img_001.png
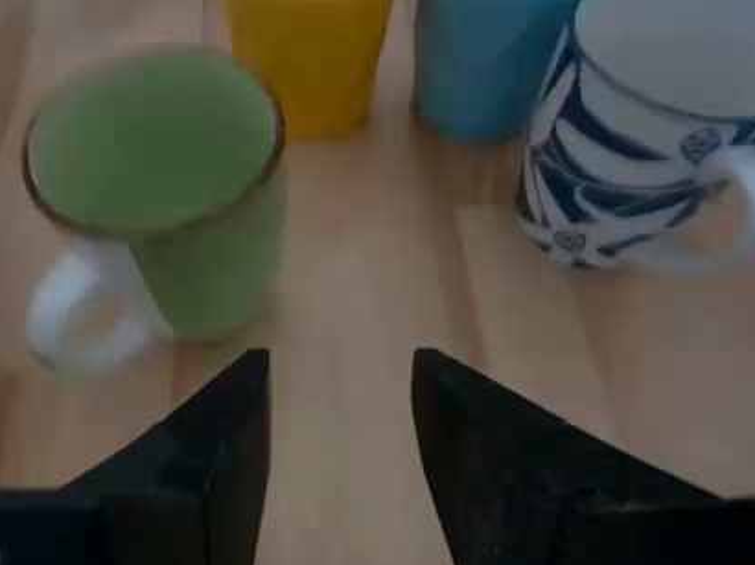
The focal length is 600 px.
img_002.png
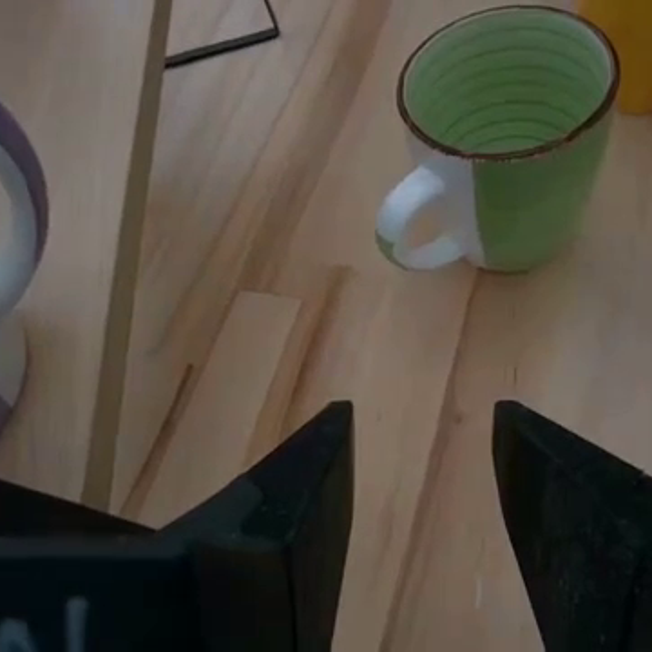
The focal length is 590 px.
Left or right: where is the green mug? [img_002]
Right
